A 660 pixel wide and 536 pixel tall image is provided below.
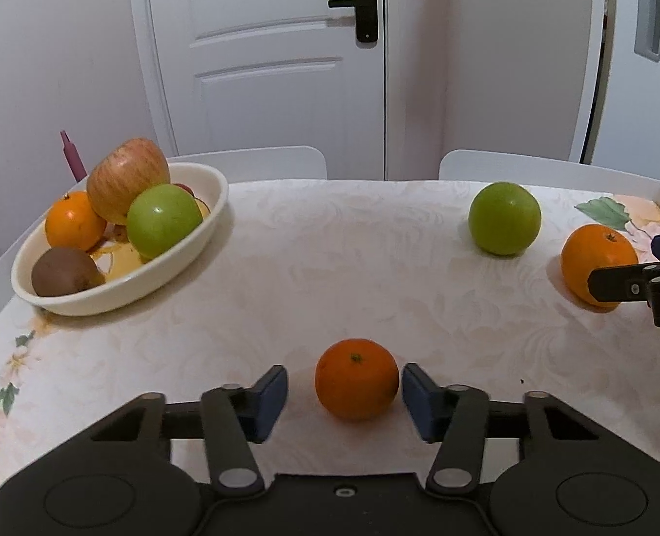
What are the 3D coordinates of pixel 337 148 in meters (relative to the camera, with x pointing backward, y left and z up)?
(-1.188, -0.023, 0.403)

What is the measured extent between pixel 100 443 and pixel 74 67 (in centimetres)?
108.5

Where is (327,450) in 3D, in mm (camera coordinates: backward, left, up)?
(-143, 2, -78)

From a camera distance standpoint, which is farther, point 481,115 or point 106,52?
point 106,52

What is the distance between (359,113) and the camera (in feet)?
3.612

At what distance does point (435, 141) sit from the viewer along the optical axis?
1.132 meters

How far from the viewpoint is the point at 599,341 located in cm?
17.1

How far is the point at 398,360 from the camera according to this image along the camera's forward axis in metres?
0.178

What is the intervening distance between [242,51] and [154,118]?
1.326ft

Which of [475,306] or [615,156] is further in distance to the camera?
[615,156]

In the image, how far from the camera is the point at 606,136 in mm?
326

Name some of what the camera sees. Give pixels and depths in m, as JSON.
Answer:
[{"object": "green apple", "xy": [165, 226], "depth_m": 0.219}, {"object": "mandarin", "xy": [357, 378], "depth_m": 0.140}, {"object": "brown kiwi", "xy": [65, 272], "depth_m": 0.195}, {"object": "bowl", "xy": [121, 294], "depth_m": 0.197}, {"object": "red-streaked apple", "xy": [129, 179], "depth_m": 0.229}]

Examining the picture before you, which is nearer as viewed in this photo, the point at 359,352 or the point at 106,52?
the point at 359,352

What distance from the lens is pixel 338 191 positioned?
31.8 cm

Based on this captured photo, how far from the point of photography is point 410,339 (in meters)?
0.189

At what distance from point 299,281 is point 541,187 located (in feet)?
0.833

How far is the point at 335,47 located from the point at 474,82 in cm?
47.3

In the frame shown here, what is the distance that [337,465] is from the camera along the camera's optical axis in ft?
0.449
